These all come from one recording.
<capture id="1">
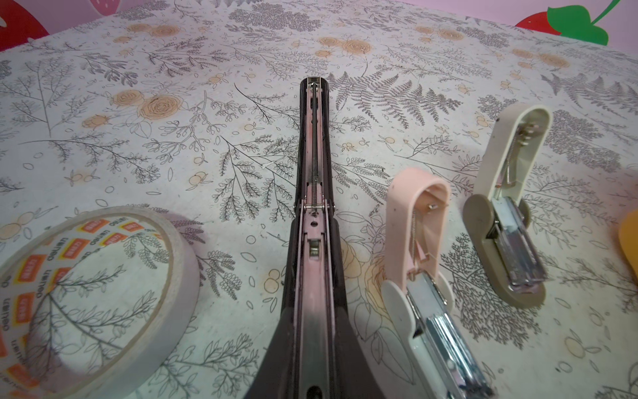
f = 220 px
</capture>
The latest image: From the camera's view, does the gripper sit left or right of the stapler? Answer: left
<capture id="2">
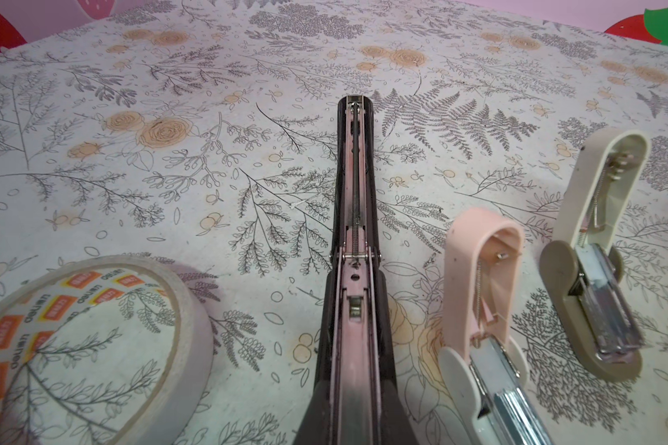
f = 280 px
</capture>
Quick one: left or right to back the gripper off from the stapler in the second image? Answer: left
